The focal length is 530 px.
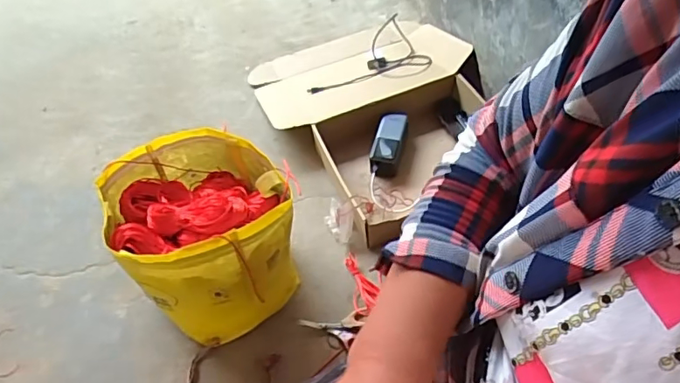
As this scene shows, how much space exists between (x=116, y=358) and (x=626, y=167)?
0.82 m

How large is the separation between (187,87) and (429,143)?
56.4cm

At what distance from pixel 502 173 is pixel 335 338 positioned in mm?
521

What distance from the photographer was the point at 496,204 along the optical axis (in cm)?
38.2

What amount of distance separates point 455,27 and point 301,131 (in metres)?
0.40

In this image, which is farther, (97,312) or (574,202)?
(97,312)

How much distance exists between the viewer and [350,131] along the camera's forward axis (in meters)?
1.02

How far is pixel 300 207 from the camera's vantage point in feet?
3.19

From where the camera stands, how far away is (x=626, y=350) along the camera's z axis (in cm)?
25.6

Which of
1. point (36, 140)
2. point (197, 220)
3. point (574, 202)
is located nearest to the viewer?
point (574, 202)

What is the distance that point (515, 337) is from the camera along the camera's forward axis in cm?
31.4

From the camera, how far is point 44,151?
1100 millimetres

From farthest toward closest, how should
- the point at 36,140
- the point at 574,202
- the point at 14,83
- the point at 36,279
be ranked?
the point at 14,83
the point at 36,140
the point at 36,279
the point at 574,202

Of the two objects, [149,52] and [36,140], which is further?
[149,52]

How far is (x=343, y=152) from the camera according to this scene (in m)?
1.03

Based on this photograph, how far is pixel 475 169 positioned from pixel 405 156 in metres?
0.64

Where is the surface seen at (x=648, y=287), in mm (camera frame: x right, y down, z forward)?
(145, 45, 247)

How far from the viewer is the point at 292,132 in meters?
1.02

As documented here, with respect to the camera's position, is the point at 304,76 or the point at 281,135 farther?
the point at 304,76

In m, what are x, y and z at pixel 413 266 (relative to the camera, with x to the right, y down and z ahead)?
(0.050, 0.050, 0.355)

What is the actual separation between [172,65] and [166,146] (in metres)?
0.53

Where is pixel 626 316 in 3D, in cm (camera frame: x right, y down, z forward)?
(13.9, 6.1, 25.6)

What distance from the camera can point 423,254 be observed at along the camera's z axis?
359 millimetres
